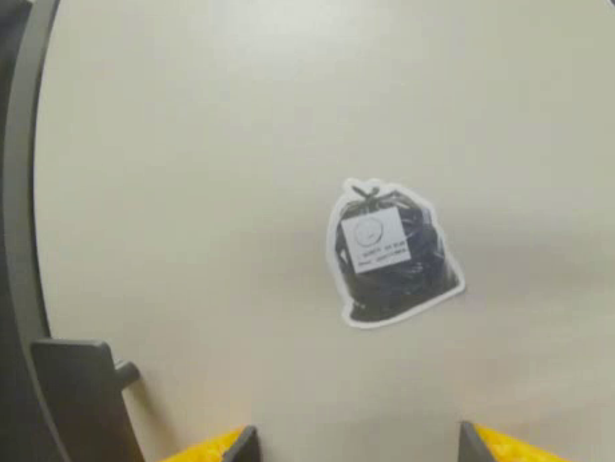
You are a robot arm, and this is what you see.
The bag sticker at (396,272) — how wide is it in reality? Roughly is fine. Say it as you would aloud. four centimetres
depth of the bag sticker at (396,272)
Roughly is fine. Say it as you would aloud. fifteen centimetres
